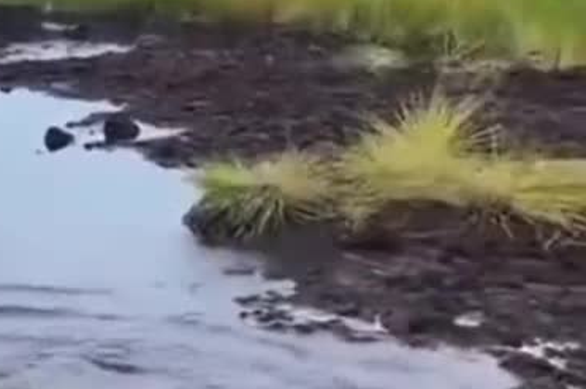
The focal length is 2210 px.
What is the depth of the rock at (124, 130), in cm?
1868.8
